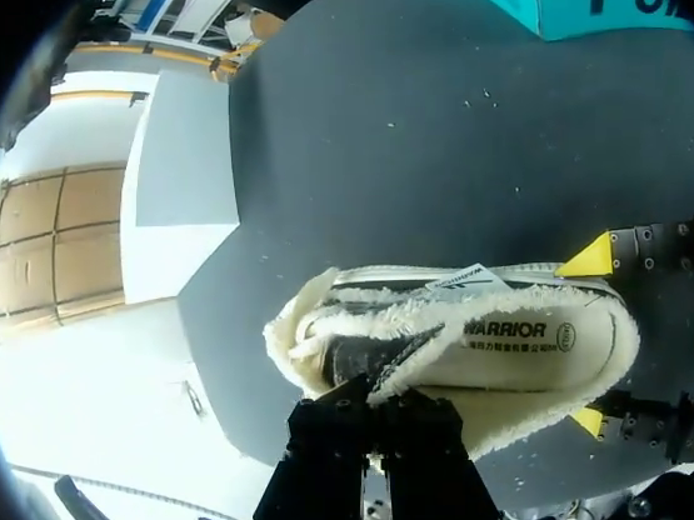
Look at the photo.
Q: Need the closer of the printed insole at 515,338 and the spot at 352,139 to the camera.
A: Closer: the printed insole at 515,338
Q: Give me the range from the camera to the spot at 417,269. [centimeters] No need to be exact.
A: It's 18 cm away.
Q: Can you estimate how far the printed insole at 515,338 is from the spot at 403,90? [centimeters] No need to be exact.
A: Estimated: 20 cm.
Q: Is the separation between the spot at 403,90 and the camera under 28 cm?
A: yes
